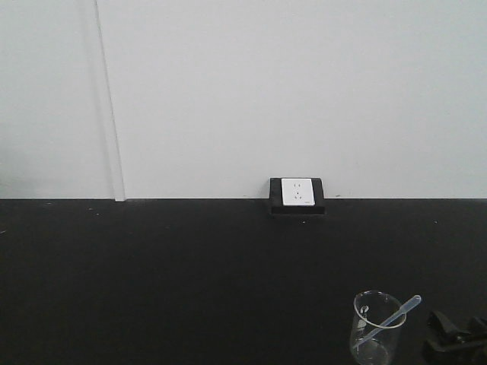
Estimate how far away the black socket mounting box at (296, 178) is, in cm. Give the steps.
Edge pixels: (269, 178), (322, 177)
Physical size: about 15.0 cm
Apparent size = sqrt((322 - 269)^2 + (178 - 177)^2) = 53 px
Focal length: about 370 px
Depth = focal length * physical size / apparent size = 370 * 15.0 / 53 = 104.7 cm
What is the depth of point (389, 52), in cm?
94.3
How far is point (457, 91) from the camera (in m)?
0.978
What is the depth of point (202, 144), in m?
1.037
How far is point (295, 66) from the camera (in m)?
0.951
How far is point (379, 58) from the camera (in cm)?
94.8
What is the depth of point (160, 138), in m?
1.021
